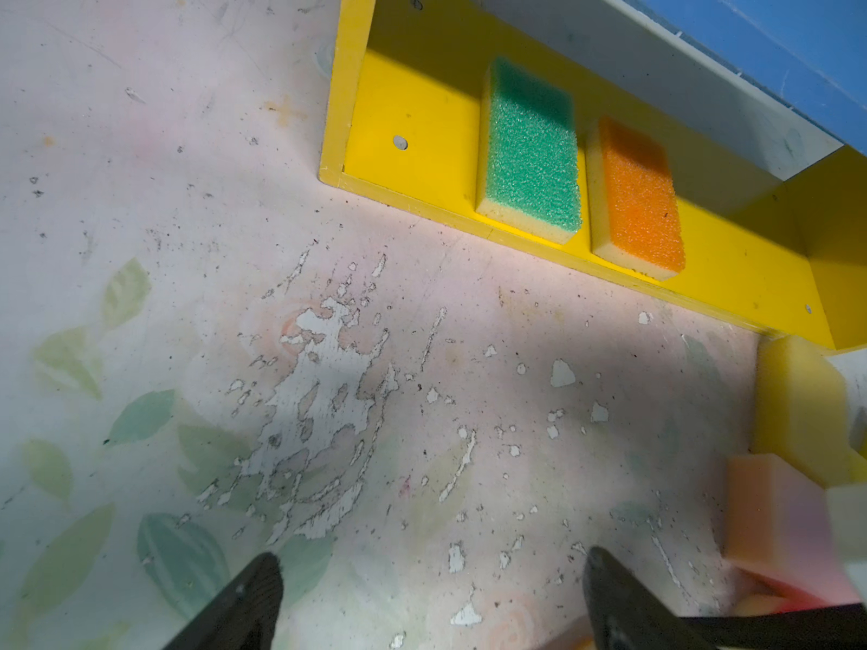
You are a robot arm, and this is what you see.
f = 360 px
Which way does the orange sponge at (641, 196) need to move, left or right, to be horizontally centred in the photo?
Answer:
left
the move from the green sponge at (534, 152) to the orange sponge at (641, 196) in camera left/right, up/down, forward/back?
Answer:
9.1 cm right, 1.5 cm down, 3.2 cm forward
